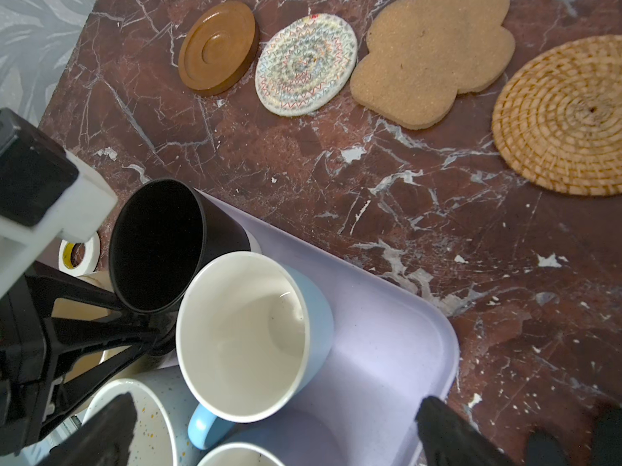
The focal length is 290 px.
Please estimate how far the amber-brown coaster at [590, 123] lies ahead of the gripper tips along its pointing axis. Answer in cm. Roughly is fine. Reply in plain English.
Around 14 centimeters forward.
Give the two-axis move, ignoring depth, that centers the gripper on the amber-brown coaster at [590, 123]. Answer in cm. Roughly is fine. Reply in plain English.
Approximately 21 centimeters to the right and 7 centimeters up.
